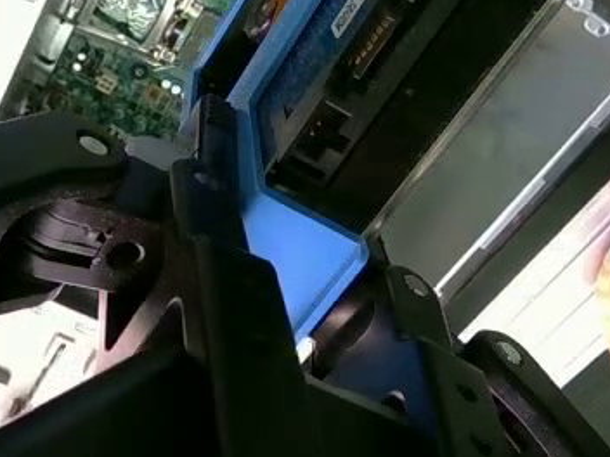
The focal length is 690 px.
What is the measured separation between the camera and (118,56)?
42.7cm

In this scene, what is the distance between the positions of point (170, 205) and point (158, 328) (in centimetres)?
2.2

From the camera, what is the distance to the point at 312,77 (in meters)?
0.141

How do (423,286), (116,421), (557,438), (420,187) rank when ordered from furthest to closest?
1. (420,187)
2. (423,286)
3. (557,438)
4. (116,421)

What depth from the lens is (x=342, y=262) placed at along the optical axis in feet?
0.446

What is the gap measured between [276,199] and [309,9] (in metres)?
0.048

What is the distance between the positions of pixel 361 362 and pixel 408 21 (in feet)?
0.202

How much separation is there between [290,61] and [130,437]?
4.12 inches

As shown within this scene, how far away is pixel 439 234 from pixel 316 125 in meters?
0.281

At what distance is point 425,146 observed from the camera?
134 millimetres

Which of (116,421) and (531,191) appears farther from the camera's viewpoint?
(531,191)

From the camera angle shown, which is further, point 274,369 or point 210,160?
point 210,160

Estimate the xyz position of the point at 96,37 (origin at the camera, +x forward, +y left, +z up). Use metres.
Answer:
(0.418, 0.131, 0.121)

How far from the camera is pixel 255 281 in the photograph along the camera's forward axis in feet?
0.307

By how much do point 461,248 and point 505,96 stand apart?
120mm

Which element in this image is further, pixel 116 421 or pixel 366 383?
pixel 366 383

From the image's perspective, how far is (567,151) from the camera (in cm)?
32.9

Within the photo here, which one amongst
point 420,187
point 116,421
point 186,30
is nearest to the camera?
point 116,421

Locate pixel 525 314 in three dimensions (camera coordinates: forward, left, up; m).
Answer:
(0.600, -0.184, -0.072)

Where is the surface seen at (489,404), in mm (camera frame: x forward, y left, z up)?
(100, -26, -25)

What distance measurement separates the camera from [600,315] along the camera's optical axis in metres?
0.581

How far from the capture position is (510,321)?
60.3 centimetres

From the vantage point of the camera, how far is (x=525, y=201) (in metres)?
0.341
